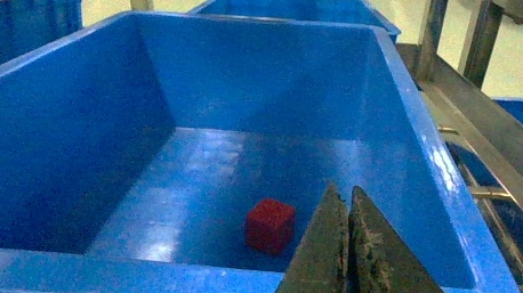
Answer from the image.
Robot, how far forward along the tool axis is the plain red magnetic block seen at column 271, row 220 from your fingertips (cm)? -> Approx. 23.2 cm
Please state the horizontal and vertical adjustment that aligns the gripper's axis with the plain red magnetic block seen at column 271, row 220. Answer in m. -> 0.043 m to the left, 0.243 m down
